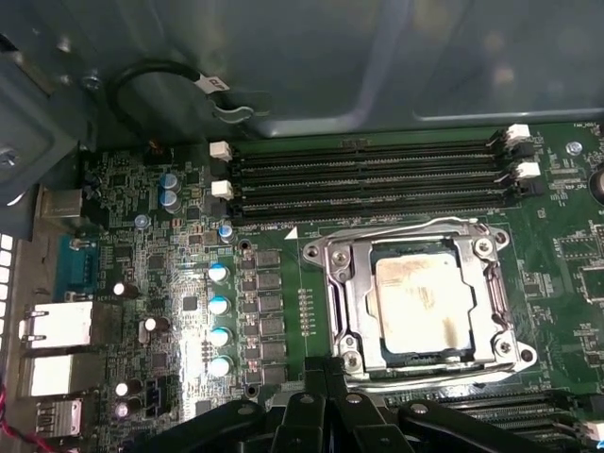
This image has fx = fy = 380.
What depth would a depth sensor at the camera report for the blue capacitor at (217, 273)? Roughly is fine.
About 17 centimeters
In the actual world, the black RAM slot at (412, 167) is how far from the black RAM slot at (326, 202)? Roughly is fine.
About 5 centimeters
